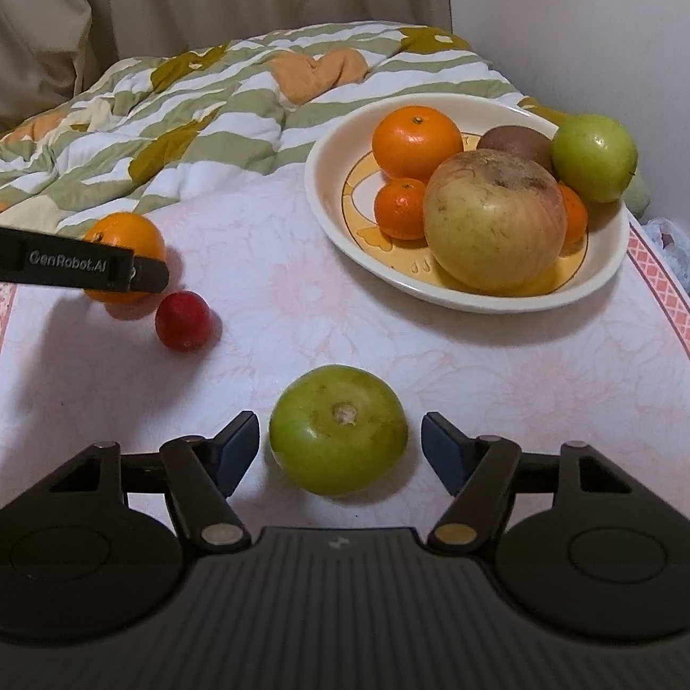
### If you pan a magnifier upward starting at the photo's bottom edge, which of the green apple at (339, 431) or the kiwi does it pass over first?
The green apple.

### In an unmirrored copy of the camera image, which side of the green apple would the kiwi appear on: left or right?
Right.

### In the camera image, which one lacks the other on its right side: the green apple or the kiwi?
The kiwi.

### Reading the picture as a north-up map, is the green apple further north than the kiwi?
No.

